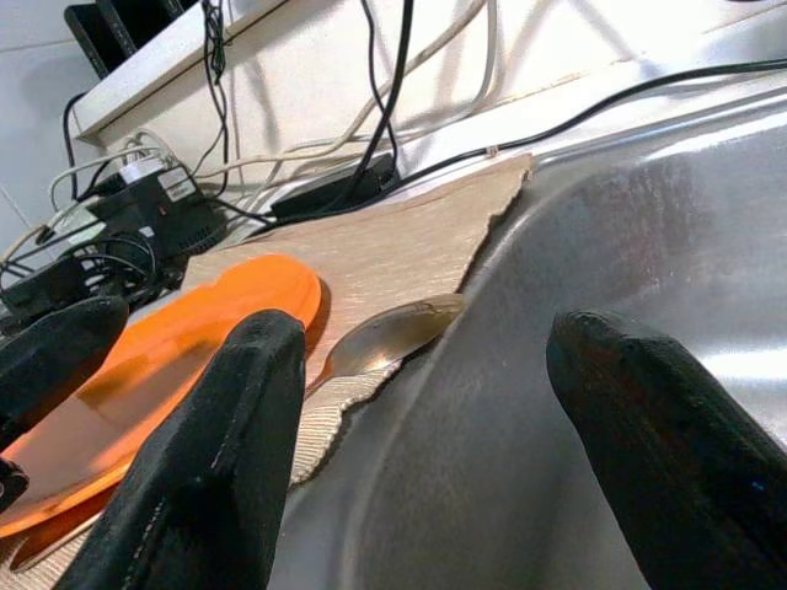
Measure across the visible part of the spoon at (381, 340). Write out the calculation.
Actual span ≈ 7.0 cm
Opposite edges: (322, 370), (463, 299)
Apparent span = √((463 − 322)² + (370 − 299)²) = 158 px
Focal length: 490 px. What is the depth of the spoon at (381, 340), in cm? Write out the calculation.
Depth = focal length × actual span ÷ apparent span = 490 × 7.0 ÷ 158 = 21.7 cm
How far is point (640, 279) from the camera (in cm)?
32.6
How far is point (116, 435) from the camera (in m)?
0.242
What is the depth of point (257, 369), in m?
0.076
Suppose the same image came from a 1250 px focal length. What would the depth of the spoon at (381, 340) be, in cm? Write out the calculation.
Depth = focal length × actual span ÷ apparent span = 1250 × 7.0 ÷ 158 = 55.4 cm
